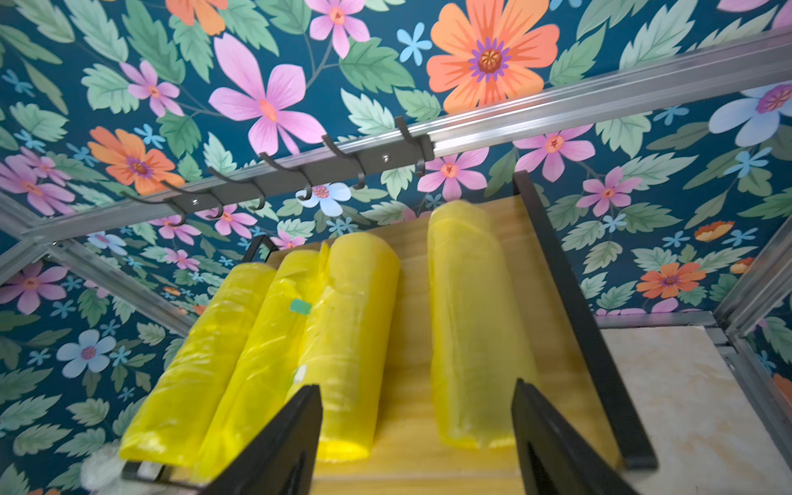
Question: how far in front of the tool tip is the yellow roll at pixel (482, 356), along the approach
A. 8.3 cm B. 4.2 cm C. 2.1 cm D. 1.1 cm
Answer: B

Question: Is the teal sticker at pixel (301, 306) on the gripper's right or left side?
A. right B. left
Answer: B

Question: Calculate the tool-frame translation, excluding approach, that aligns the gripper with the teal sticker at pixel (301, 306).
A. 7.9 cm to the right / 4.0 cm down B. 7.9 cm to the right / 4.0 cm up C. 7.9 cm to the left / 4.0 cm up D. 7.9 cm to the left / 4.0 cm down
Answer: D

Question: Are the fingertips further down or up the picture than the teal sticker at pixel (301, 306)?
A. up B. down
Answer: B

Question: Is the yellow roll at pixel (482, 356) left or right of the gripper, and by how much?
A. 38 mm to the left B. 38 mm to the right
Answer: B

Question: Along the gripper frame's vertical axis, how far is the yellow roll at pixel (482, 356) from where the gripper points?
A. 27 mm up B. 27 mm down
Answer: B

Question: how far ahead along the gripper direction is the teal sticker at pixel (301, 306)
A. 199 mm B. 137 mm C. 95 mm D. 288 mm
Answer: C

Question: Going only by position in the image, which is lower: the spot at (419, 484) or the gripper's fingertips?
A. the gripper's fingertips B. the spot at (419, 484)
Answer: B

